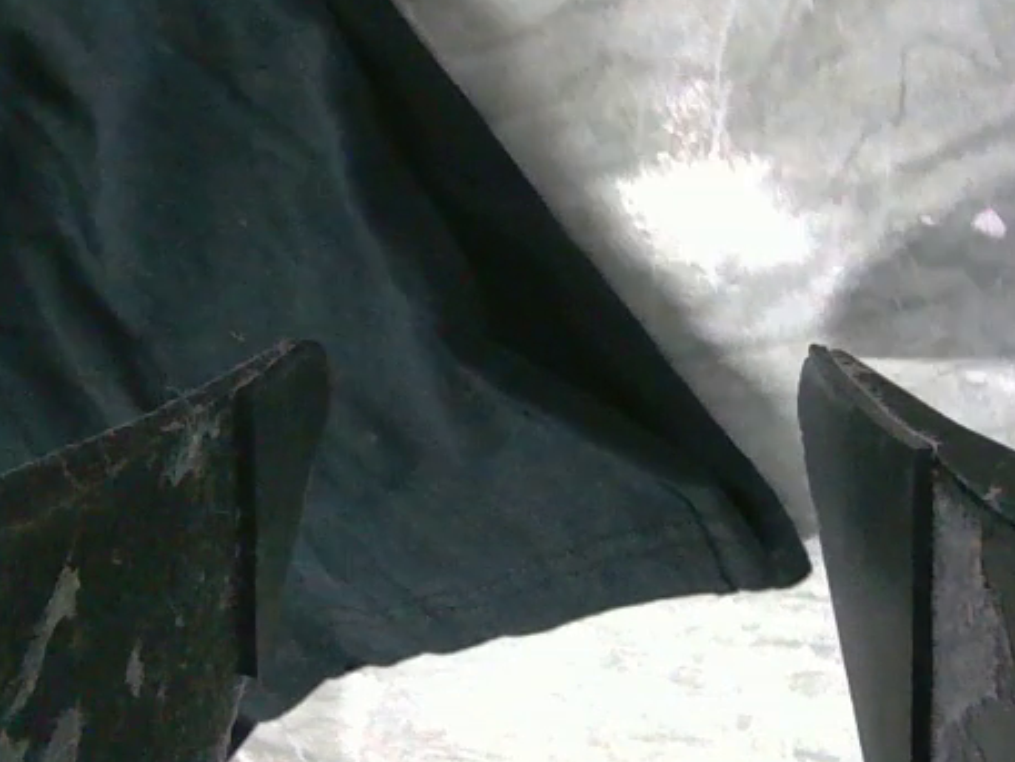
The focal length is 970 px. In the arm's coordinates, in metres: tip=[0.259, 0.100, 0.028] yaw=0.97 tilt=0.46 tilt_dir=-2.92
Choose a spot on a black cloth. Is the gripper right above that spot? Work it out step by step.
Black cloth: at (103, 154)
Where the gripper would land: (605, 300)
Offset right in the image ≈ -0.091 m
Offset up in the image ≈ 0.019 m
Image right, in the arm's axes = (cos(yaw), sin(yaw)) = (cos(0.97), sin(0.97)) = (0.565, 0.825)
Image up, in the arm's axes = (-sin(yaw), cos(yaw)) = (-0.825, 0.565)
Move = offset right × image right + offset up × image up = -0.091 × (0.565, 0.825) + 0.019 × (-0.825, 0.565) = (-0.067, -0.064) m
New position = tip + move = (0.259, 0.100) + (-0.067, -0.064) = (0.192, 0.036) m
Length of the move = √((-0.067)² + (-0.064)²) = 0.093 m
Lined up (within 0.02 m)? 0.093 ≥ 0.02, so no
